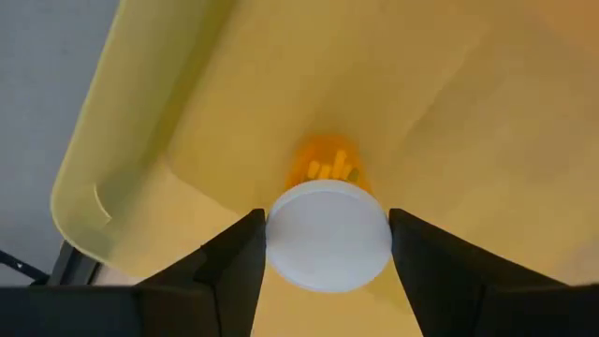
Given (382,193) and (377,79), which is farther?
(382,193)

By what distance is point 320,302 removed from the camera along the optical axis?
0.655 ft

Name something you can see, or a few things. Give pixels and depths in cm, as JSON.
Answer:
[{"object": "medicine bottle", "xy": [327, 225], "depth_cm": 10.3}]

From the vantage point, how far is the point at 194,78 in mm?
148

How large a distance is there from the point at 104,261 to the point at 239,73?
0.336ft

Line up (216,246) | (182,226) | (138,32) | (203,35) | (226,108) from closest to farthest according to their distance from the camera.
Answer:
(216,246), (138,32), (203,35), (226,108), (182,226)

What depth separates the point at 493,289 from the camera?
5.6cm

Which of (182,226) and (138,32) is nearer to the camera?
(138,32)

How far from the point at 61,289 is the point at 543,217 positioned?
0.209m

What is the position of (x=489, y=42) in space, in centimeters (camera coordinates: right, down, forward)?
(8.7, -5.9, 13.8)

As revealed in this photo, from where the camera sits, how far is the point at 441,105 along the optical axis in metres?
0.150

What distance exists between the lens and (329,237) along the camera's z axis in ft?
0.342

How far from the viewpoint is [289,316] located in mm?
207

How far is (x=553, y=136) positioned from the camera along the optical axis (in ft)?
0.495

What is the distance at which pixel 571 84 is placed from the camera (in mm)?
142

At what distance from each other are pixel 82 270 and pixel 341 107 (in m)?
0.184

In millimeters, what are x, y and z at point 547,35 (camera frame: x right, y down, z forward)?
(111, -62, 135)

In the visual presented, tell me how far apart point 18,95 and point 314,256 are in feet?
0.623
